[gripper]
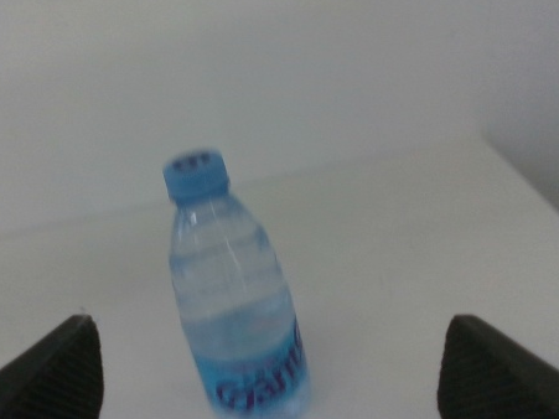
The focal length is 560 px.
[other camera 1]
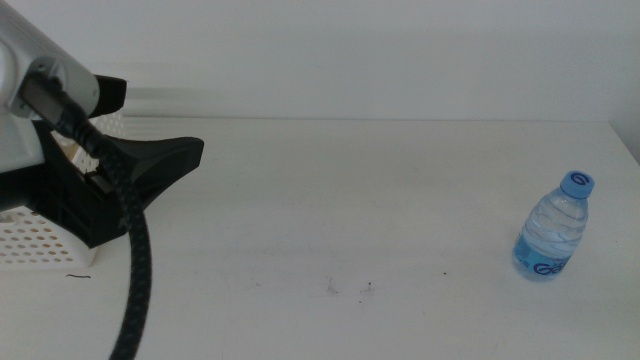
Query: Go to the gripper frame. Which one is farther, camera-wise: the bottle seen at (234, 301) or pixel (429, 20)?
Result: Pixel (429, 20).
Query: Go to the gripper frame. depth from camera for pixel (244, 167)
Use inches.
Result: ~25.7 in.
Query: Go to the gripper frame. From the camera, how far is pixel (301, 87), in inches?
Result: ~24.1 in.
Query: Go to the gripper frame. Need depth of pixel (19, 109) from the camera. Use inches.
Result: ~23.5 in.
